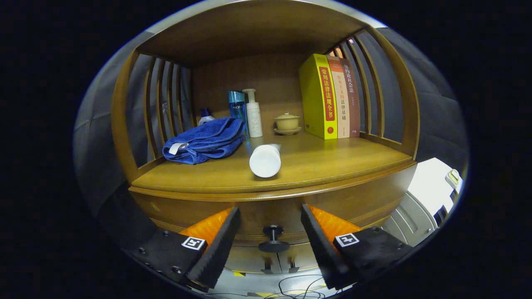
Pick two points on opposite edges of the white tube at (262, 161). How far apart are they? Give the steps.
Real size: about 3.6 cm
Edges: (249, 161), (280, 161)
Size in the image = 280 - 249 = 31 px
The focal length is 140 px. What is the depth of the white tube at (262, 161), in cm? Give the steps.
Distance from the camera = focal length * real size / size in the image = 140 * 3.6 / 31 = 16.3 cm
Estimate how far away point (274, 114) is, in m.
0.452
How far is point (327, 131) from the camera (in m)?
0.312
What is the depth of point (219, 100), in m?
0.426
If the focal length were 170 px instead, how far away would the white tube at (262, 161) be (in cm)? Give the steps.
Distance from the camera = focal length * real size / size in the image = 170 * 3.6 / 31 = 19.7 cm
